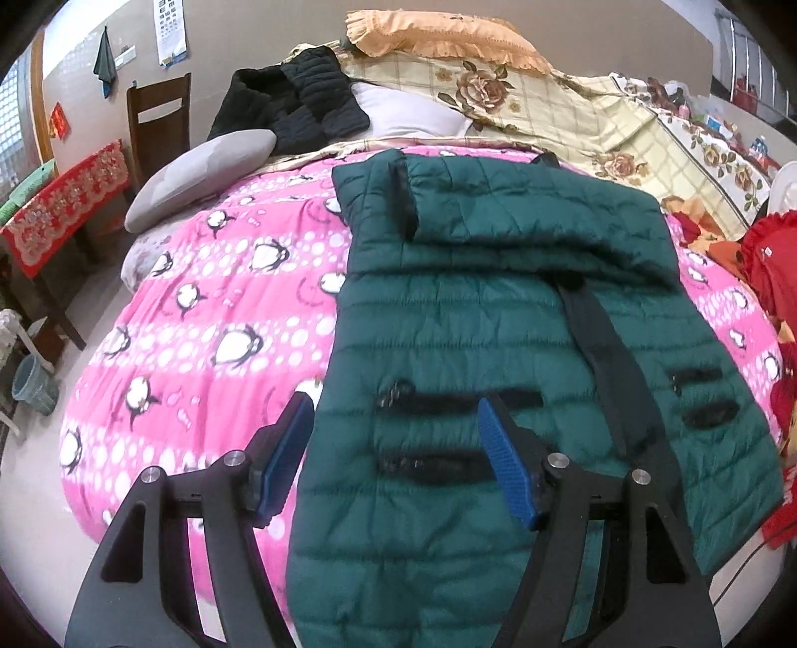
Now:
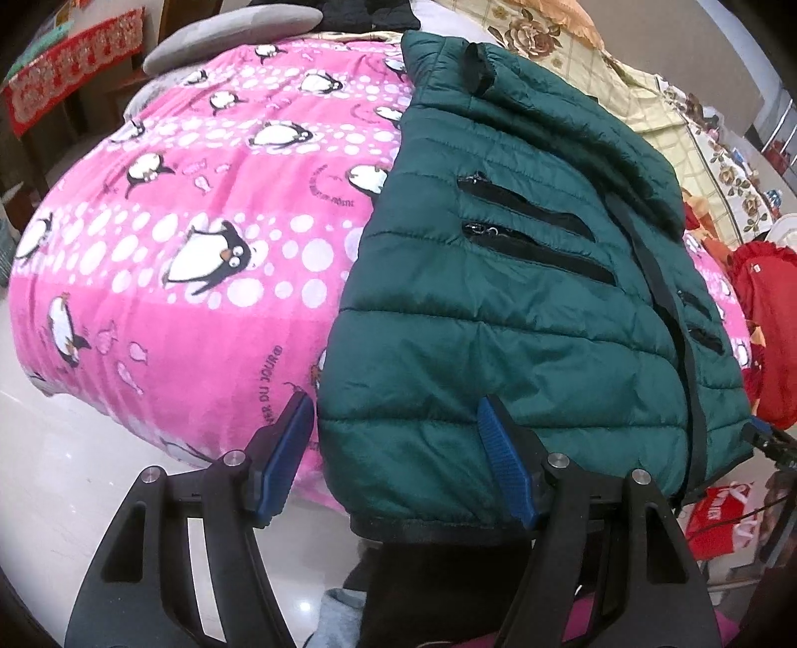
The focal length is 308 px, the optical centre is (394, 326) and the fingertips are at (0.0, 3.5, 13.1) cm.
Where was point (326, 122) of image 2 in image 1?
[274, 318]
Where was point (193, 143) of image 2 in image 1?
[169, 364]
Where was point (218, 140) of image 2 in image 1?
[188, 360]
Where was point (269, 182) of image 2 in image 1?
[232, 416]
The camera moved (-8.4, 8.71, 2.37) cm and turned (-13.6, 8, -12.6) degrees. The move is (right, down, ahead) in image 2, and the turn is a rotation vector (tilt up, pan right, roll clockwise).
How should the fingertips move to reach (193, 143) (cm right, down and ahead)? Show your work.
Match in image 1: (169, 364)
Lens distortion: significant, but it mostly cancels in the depth
Without the rotation = (169, 364) rotated by (13.6, -8, 12.6) degrees = (95, 228)
Parallax in x = 95 - 193 = -98 px
Pixels from centre = 95 - 394 = -299 px
Depth = (focal length * move right - pixels from centre * move ahead) / parallax = (308 * (-8.4) - (-299) * 2.37) / (-98) = (-2587.2 - (-708.63)) / (-98) = -1878.57 / (-98) = 19.2 cm
Right of the camera ≈ -17.8 cm
Down from the camera ≈ -16.1 cm
From the fingertips = (right, down, depth) - fingertips = (-17.8, -16.1, 19.2) - (0.0, 3.5, 13.1) = (-17.8, -19.6, 6.1) cm
Would the fingertips close on that exact spot? no
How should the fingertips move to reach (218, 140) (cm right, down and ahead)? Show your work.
Match in image 1: (188, 360)
Lens distortion: significant, but it mostly cancels in the depth
Without the rotation = (188, 360) rotated by (13.6, -8, 12.6) degrees = (119, 229)
Parallax in x = 119 - 218 = -99 px
Pixels from centre = 119 - 394 = -275 px
Depth = (focal length * move right - pixels from centre * move ahead) / parallax = (308 * (-8.4) - (-275) * 2.37) / (-99) = (-2587.2 - (-651.75)) / (-99) = -1935.45 / (-99) = 19.6 cm
Right of the camera ≈ -15.1 cm
Down from the camera ≈ -15.9 cm
From the fingertips = (right, down, depth) - fingertips = (-15.1, -15.9, 19.6) - (0.0, 3.5, 13.1) = (-15.1, -19.4, 6.5) cm
Would the fingertips close on that exact spot? no
